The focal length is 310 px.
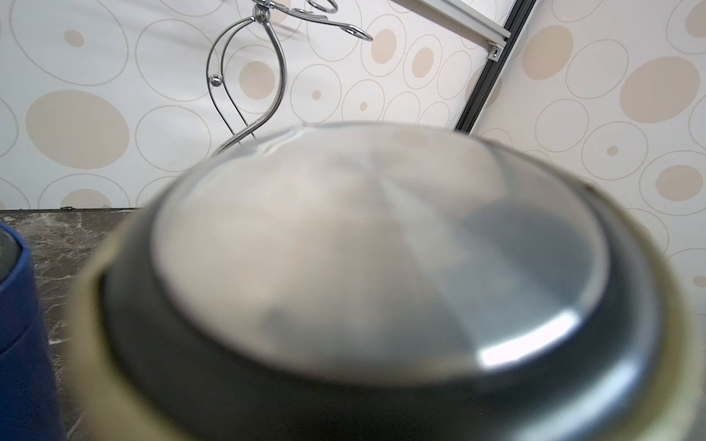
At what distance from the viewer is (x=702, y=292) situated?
494mm

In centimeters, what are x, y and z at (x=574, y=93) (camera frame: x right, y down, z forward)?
(46.1, -24.7, 62.6)

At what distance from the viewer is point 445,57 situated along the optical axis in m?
0.680

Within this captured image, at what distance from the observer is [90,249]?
415 millimetres

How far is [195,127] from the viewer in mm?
514

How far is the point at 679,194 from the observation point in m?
0.509

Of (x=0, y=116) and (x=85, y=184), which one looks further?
(x=85, y=184)

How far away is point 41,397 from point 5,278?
7.8cm

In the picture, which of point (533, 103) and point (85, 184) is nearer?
point (85, 184)

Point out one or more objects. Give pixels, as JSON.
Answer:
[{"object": "steel lid", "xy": [379, 248]}]

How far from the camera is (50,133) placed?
0.427 meters

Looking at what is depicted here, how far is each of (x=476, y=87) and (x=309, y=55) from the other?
1.481 ft

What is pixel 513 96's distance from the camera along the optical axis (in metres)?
0.729

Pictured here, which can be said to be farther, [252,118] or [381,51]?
[381,51]

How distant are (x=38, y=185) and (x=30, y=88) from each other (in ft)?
0.412

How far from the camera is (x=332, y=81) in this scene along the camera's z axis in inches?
23.12

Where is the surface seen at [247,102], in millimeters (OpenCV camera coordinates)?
(-176, -186, 535)

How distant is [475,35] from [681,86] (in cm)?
37.9
